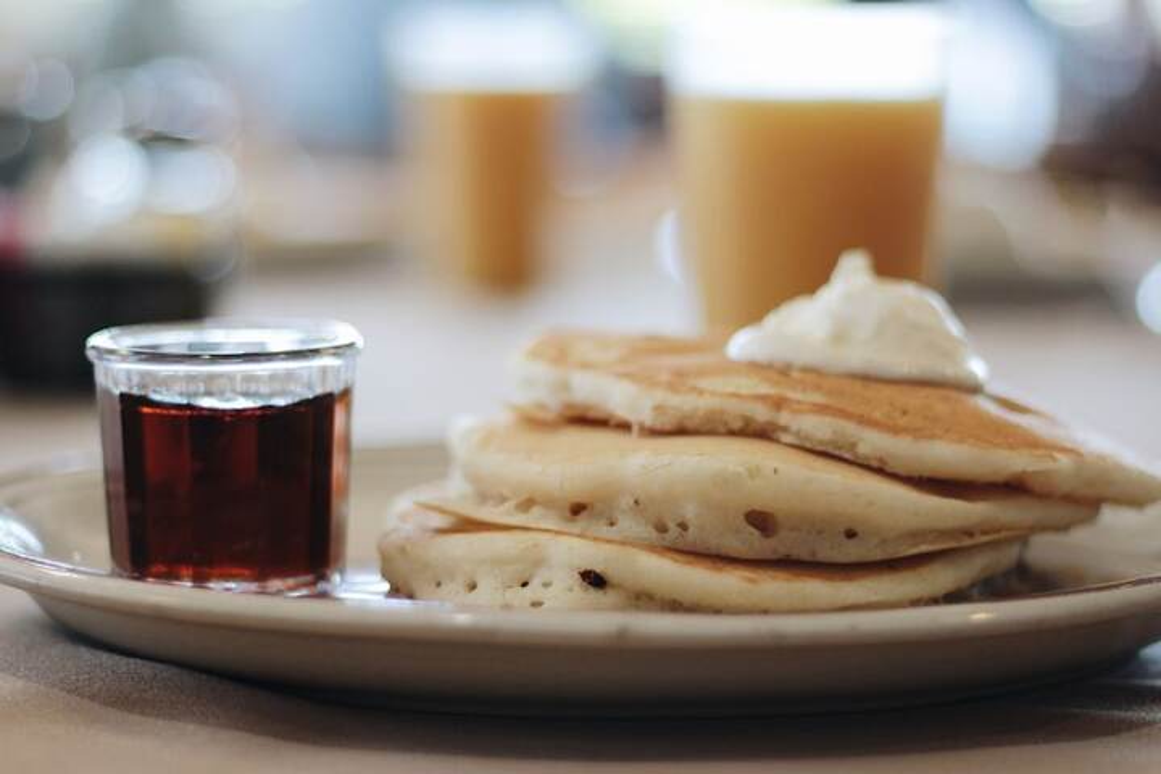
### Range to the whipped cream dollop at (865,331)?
48.5 cm

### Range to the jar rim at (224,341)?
52.1 cm

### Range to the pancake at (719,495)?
43.3 cm

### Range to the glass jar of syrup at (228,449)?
48.6 cm

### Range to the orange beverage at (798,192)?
73.2 cm

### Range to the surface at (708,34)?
75.4 cm

